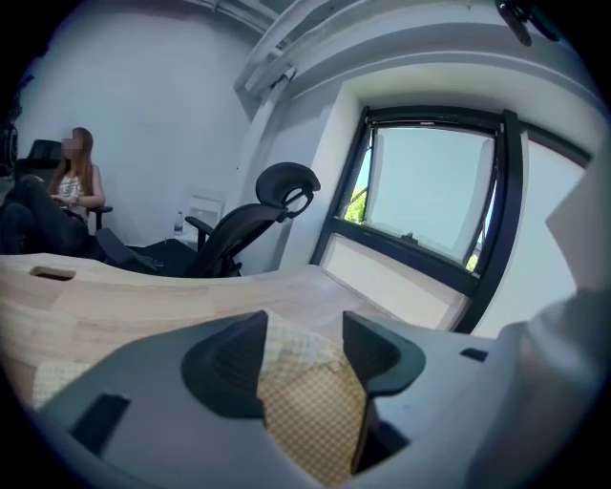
Estimate the camera's range to pixel 333,373.
5.7 inches

Estimate the camera's range to pixel 370,311.
12.4 inches

Estimate the camera's range to pixel 272,163.
43.2 inches

Estimate the camera's range to pixel 255,245.
42.5 inches

Estimate the camera's range to pixel 229,157.
49.1 inches

